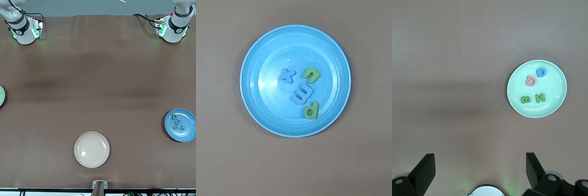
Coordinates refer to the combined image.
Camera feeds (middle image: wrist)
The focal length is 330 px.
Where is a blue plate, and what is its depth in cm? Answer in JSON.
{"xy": [265, 101], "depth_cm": 61.4}
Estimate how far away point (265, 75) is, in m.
0.61
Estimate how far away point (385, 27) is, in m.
0.60
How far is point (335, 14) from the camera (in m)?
0.60
